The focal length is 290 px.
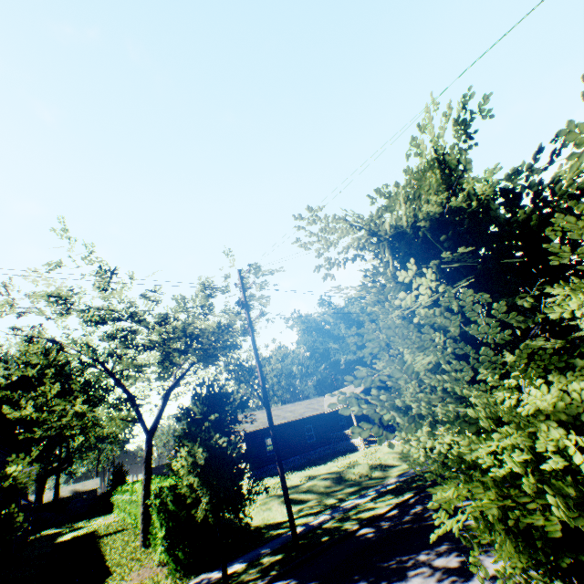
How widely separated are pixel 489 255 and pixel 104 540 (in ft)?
86.0

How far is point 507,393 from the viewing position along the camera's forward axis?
2008 millimetres

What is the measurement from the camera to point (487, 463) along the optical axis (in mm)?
1904

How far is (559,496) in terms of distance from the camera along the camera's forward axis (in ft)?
5.56

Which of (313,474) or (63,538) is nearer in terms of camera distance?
(313,474)

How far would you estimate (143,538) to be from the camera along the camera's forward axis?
14727 millimetres

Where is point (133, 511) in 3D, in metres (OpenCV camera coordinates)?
(-11.30, 15.67, 20.84)

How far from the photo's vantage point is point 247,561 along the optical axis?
10742mm

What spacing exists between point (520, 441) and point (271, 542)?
14.0m

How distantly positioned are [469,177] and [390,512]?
1387 centimetres

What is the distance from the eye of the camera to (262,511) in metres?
16.3

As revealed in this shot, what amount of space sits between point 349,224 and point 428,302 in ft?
3.67

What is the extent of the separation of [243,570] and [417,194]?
1306cm

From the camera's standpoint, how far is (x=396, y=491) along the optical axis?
14023mm

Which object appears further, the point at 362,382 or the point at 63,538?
the point at 63,538

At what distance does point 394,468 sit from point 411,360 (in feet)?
68.1

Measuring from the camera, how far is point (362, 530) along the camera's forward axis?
1084 cm

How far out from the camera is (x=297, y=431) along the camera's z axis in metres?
31.7

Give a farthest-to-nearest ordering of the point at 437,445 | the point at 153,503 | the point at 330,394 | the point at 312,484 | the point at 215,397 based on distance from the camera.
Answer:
the point at 312,484
the point at 153,503
the point at 215,397
the point at 437,445
the point at 330,394

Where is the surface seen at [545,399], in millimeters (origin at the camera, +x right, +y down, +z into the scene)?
(1605, 680, 1851)

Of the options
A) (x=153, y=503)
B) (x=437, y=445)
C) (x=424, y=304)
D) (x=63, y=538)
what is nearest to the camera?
(x=424, y=304)

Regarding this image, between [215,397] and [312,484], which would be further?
[312,484]

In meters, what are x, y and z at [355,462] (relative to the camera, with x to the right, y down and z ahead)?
(4.78, 12.83, 22.02)
